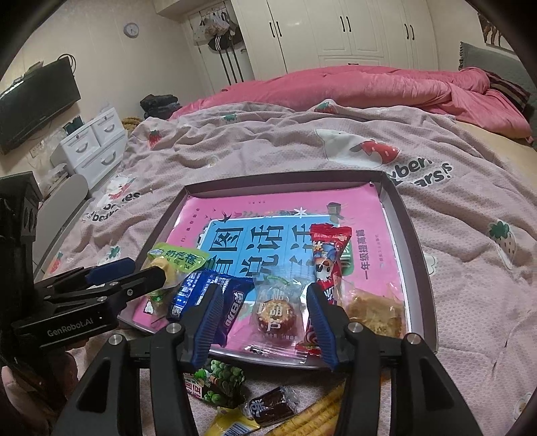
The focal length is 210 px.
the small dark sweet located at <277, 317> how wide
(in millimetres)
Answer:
Approx. 28 mm
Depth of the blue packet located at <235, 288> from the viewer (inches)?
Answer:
Approx. 7.1 in
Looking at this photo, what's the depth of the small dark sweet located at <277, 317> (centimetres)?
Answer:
Approx. 13.9 cm
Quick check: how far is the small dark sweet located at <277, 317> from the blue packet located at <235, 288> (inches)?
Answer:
Approx. 2.2 in
